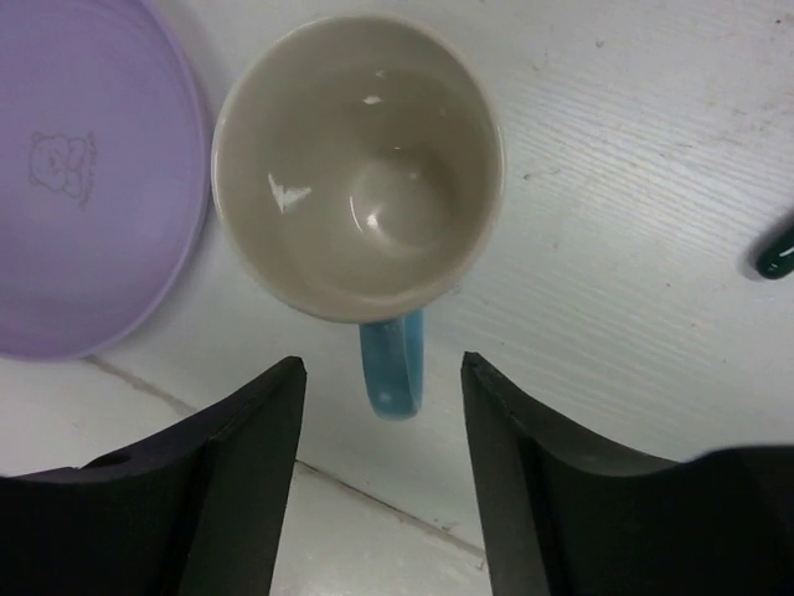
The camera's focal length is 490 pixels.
How far forward is the mug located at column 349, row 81, measured from the fingertips along where the gripper points? Give it in centimeters. Format: JSON Answer: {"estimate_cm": 6.0}
Tell me which way, left or right, the TCP should go for the dark green handle. Format: JSON Answer: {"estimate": "right"}
Along the viewing direction, how far away is the dark green handle? Give it in centimeters. Format: JSON Answer: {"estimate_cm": 20.1}
Could you tell me how far to the left or right the mug is from the fingers? Give it in centimeters. Format: JSON Positive means left. Answer: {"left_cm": 0.9}
